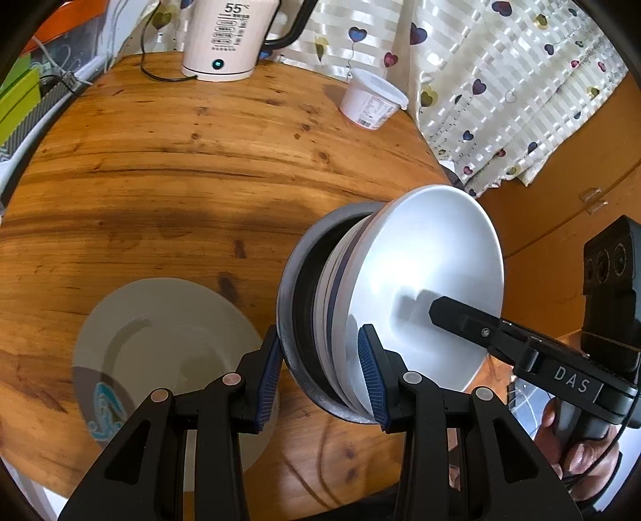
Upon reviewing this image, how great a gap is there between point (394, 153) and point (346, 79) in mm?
317

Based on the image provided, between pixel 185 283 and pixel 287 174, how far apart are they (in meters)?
0.181

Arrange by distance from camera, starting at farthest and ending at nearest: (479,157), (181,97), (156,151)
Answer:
(479,157) → (181,97) → (156,151)

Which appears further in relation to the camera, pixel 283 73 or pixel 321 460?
pixel 283 73

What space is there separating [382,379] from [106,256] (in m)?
0.230

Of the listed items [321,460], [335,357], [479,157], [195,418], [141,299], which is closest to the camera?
[195,418]

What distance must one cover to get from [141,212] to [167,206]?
2.8 centimetres

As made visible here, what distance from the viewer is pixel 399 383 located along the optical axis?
7.5 cm

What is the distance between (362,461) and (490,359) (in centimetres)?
26.7

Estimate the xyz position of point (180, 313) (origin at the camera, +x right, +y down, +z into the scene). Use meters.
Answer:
(-0.095, 0.031, 0.149)

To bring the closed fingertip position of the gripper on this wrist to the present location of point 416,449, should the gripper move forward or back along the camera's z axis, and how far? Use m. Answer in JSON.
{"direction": "back", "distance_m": 0.083}

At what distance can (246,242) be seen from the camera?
0.725ft

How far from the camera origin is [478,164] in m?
0.790

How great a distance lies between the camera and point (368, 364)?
9.5 cm

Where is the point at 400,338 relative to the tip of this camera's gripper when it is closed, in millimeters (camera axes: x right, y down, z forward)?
(55, 11, 23)

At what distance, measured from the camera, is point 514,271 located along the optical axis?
0.799m

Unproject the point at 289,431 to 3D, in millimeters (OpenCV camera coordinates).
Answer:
(-24, 134, 170)

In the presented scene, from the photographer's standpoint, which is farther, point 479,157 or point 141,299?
point 479,157

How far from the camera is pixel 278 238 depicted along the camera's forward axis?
0.237 m

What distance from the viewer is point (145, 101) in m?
0.234

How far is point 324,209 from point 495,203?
99.2 centimetres

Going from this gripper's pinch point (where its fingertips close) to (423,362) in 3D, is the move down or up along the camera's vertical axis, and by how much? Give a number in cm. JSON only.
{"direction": "down", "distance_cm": 2.9}

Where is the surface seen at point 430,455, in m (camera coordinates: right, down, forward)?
(0.028, 0.047, 0.044)

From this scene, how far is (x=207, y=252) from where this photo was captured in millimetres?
202

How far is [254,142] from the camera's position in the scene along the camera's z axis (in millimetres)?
278

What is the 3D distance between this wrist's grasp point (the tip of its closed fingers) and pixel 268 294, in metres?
0.092

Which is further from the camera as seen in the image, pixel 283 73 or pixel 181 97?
pixel 283 73
